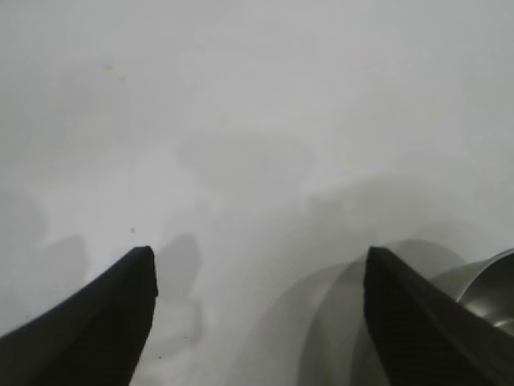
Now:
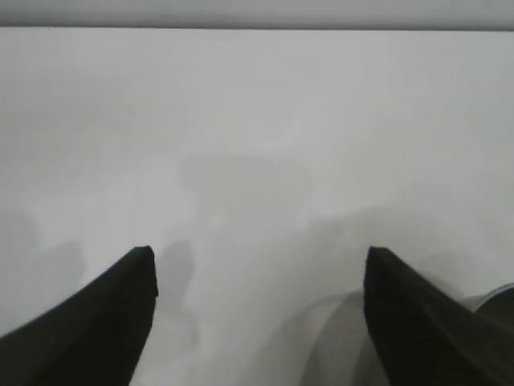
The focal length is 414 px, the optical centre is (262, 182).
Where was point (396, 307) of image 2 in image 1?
on the gripper
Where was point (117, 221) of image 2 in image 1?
[114, 201]
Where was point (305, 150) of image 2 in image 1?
[301, 123]
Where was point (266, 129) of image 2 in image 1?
[260, 104]
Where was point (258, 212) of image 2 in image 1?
[255, 187]
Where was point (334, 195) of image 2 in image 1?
[332, 167]
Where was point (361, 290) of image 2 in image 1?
[361, 260]
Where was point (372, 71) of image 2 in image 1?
[367, 39]
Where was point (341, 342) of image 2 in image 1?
[343, 312]
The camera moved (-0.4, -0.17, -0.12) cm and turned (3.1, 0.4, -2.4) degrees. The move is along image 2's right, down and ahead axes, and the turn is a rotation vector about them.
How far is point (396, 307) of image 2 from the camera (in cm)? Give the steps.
Match in image 1: it moves with the camera, so can't triangulate
Depth ≈ 10.1 cm
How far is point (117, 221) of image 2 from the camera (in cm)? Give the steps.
Match in image 1: (114, 201)
Lens distortion: small
Without the rotation = (114, 201) rotated by (-3.1, -0.4, 2.4) degrees = (109, 217)
Disparity in x = 109 - 117 = -8 px, too small to triangulate
Depth ≈ 24.6 cm
